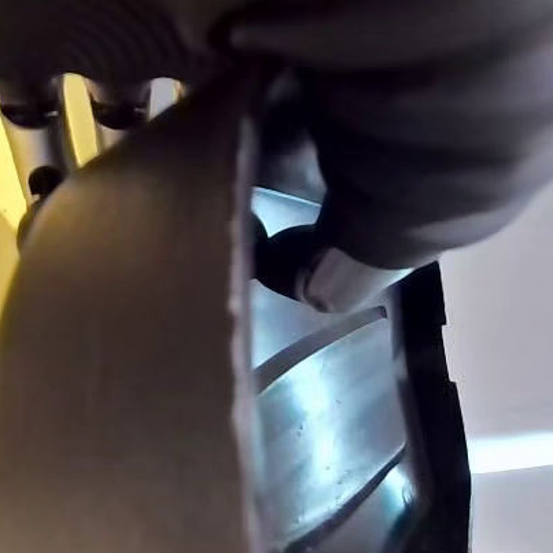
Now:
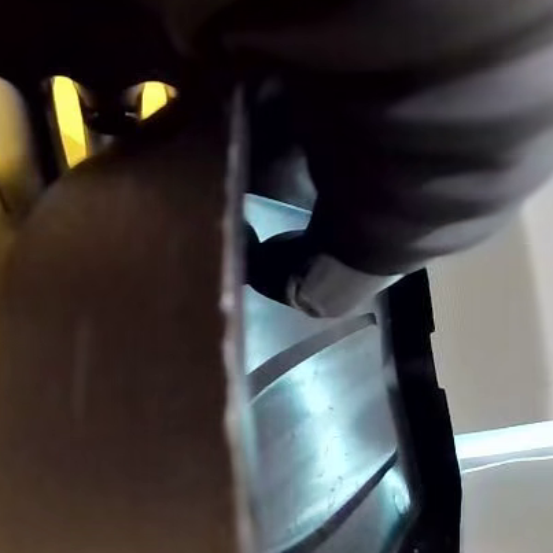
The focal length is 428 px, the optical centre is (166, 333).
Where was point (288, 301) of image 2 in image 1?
on the gripper
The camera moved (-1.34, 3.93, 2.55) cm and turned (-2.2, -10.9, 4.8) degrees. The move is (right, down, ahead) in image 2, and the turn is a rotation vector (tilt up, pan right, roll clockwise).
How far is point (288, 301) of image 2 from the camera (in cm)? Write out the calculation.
In image 1: it moves with the camera, so can't triangulate
Depth ≈ 9.9 cm
